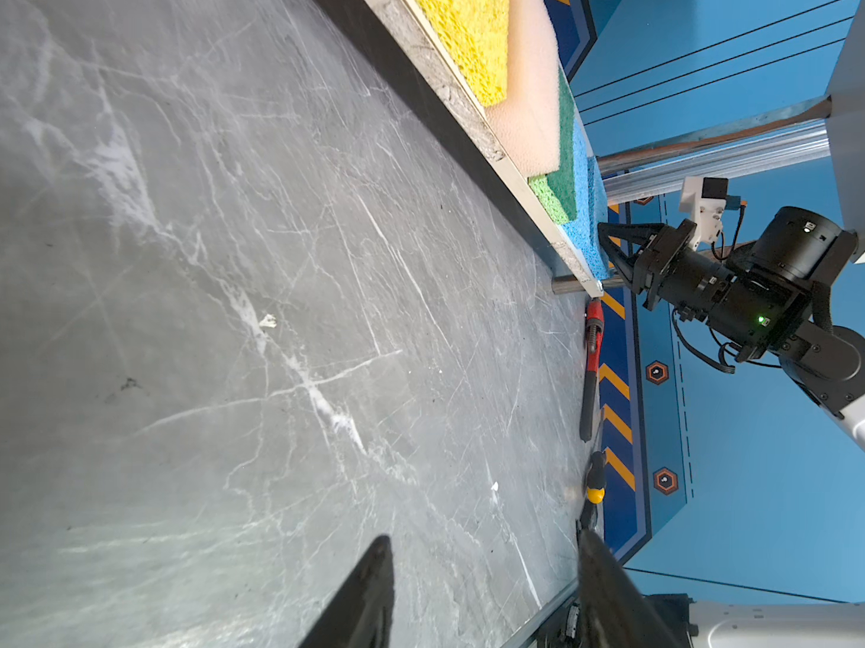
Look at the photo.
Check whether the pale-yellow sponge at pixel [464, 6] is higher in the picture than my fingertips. yes
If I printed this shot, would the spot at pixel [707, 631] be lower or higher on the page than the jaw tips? lower
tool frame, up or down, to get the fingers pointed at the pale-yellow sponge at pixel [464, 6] up
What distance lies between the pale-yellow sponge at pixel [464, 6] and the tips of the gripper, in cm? about 21.4 centimetres
